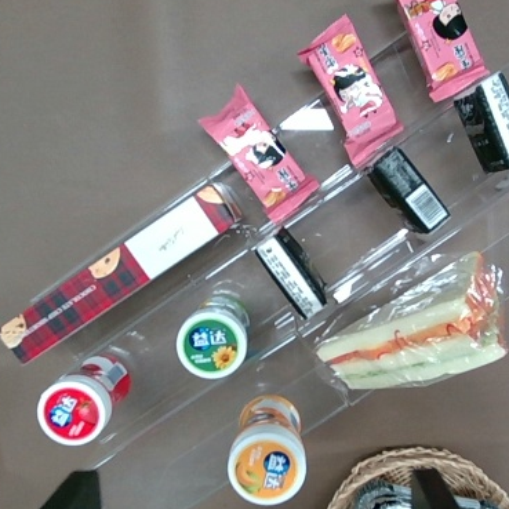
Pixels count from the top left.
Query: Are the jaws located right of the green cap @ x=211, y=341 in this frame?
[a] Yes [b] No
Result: [a]
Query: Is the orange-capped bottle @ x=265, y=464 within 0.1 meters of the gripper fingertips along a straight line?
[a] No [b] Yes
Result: [a]
